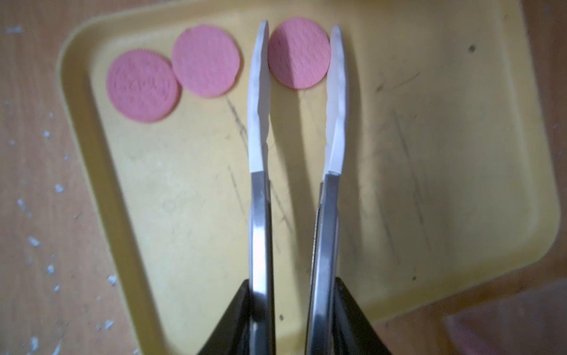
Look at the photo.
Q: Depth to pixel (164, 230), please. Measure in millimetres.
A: 131 mm.
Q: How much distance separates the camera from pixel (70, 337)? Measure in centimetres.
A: 13.0 cm.
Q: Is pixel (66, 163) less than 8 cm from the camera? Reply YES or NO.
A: NO.
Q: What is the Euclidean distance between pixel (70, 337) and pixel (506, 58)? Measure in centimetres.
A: 36.1 cm.
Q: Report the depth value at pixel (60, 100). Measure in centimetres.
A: 12.6 cm.
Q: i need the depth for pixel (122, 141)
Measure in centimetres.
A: 12.8 cm.
